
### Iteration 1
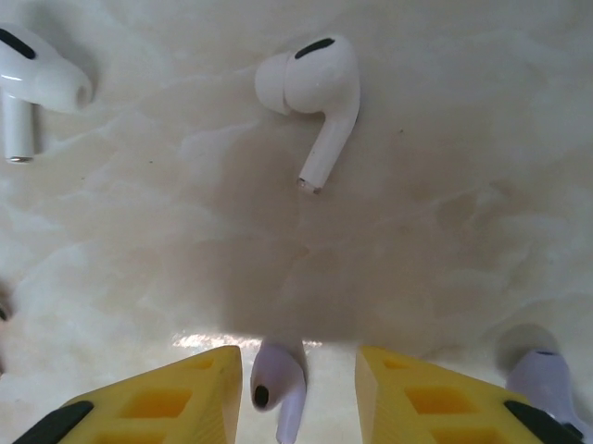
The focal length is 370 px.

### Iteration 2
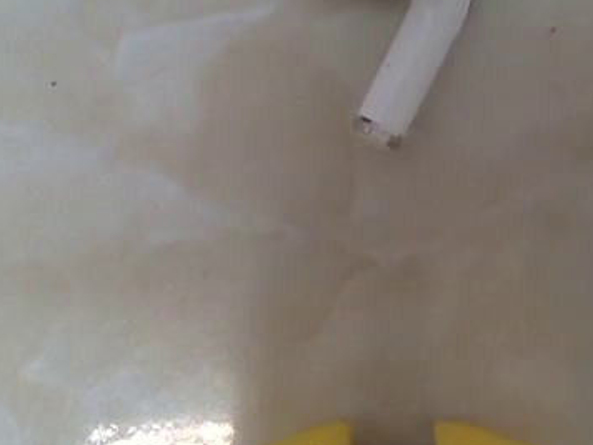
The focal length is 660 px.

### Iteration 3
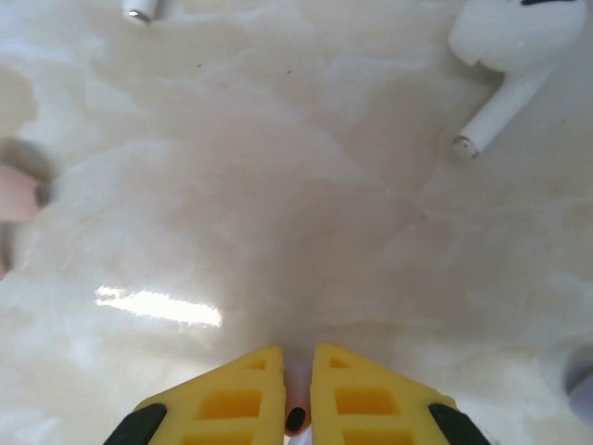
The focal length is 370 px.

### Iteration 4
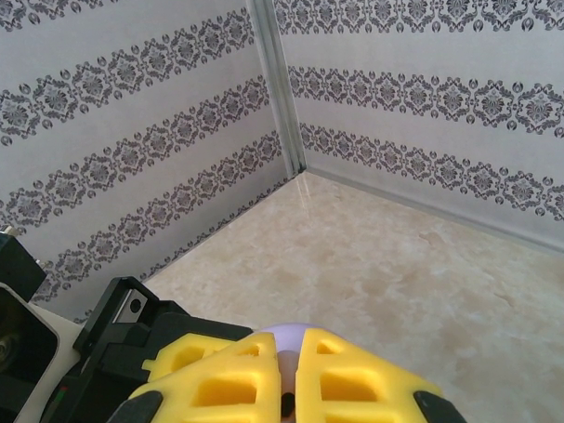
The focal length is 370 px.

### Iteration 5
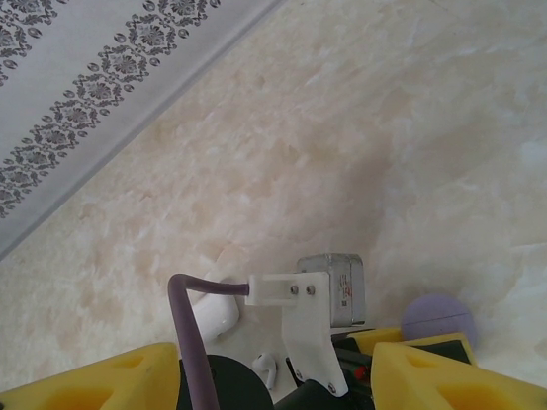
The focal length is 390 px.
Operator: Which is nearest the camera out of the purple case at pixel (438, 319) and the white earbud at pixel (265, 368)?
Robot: The purple case
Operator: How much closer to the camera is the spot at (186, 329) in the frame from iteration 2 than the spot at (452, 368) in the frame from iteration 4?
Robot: 13.5 inches
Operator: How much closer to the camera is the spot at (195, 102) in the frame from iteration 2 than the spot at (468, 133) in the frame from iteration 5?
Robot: 9.0 inches
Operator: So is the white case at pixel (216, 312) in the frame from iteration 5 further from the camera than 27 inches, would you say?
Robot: No
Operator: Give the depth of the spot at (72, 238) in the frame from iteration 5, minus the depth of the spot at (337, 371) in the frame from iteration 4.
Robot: 22.4 inches
